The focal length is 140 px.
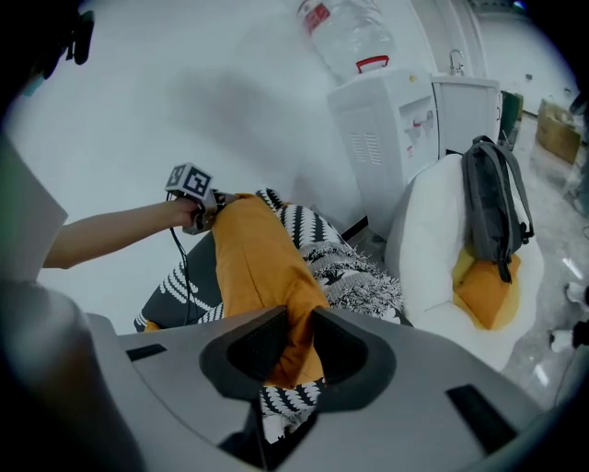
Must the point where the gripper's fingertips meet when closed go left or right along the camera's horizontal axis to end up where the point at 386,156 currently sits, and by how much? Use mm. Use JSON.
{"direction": "right", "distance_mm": 312}

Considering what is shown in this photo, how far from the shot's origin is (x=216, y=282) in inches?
23.88

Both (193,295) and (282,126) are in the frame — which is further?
(193,295)

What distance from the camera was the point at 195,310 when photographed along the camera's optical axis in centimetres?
64.3

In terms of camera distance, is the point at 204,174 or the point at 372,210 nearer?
the point at 204,174

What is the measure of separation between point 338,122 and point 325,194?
1.084ft

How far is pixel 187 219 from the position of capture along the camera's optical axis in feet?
0.880

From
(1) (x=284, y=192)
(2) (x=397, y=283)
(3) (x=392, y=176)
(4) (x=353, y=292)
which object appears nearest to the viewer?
(4) (x=353, y=292)

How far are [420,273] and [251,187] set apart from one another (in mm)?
643

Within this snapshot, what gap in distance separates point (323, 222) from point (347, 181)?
40.8 centimetres

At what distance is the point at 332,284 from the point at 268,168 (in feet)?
1.613

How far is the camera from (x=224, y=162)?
0.452m

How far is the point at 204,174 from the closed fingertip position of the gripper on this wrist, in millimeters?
301

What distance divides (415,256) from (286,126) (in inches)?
24.25

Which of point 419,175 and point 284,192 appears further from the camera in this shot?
point 284,192

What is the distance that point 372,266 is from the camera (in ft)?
0.869

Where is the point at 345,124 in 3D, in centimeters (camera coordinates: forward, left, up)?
(43.2, -18.8, 42.5)

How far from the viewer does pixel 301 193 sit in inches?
24.75

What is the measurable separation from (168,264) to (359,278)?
852mm

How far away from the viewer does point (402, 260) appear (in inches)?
12.75

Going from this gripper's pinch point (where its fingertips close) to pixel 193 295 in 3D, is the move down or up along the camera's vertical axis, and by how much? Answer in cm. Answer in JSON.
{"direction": "down", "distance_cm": 26.3}

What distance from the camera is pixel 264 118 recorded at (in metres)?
0.414

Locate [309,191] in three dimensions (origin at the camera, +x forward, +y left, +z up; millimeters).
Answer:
(637, -63, 211)

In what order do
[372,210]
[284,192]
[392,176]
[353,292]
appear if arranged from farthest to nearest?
[372,210]
[284,192]
[392,176]
[353,292]

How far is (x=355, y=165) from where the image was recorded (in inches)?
22.28

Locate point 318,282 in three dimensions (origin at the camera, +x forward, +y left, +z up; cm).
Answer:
(25.8, -4.3, -9.0)

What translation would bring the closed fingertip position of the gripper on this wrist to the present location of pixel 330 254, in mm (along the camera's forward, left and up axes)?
(178, -79, 13)
